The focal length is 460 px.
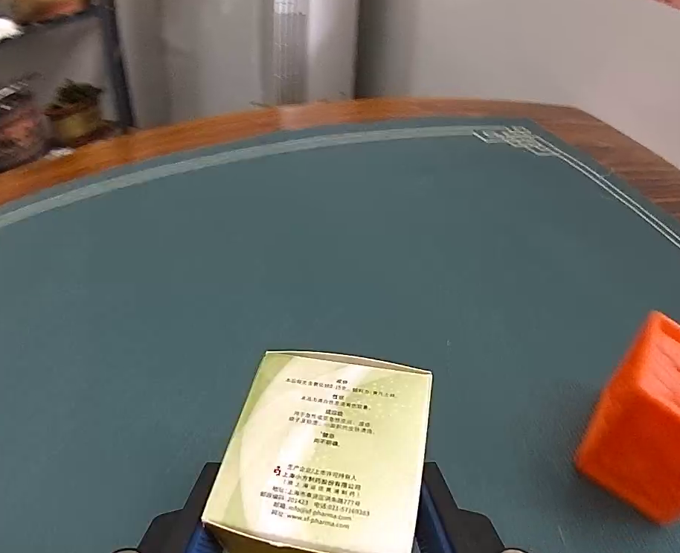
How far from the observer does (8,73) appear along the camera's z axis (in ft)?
3.57

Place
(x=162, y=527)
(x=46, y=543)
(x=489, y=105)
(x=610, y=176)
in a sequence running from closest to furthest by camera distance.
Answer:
(x=162, y=527) → (x=46, y=543) → (x=610, y=176) → (x=489, y=105)

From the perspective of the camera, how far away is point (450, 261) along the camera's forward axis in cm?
25.7

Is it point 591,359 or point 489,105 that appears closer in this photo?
point 591,359

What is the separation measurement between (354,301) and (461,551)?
0.527 feet

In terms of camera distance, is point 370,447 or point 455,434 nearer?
point 370,447

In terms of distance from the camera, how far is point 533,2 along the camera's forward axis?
67.0 cm

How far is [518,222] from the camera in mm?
299

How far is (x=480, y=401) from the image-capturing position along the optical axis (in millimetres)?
179

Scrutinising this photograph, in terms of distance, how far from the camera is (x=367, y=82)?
1.36 m

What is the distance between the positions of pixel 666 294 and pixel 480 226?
0.14 m

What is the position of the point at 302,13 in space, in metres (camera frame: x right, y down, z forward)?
(-0.082, -0.644, 0.976)

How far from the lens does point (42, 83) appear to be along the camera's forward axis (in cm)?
116.3

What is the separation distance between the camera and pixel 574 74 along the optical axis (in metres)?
0.64

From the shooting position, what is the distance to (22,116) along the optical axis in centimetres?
100.9

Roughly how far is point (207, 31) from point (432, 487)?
1225mm

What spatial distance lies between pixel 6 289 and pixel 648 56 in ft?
2.54

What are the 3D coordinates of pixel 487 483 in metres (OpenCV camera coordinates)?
(0.055, 0.073, 0.148)

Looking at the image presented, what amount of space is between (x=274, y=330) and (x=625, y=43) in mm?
675

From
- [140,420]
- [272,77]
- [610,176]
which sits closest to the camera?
[140,420]

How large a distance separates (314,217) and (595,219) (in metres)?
0.21

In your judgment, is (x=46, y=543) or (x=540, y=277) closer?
(x=46, y=543)

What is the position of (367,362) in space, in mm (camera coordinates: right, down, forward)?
(7, 20, 105)
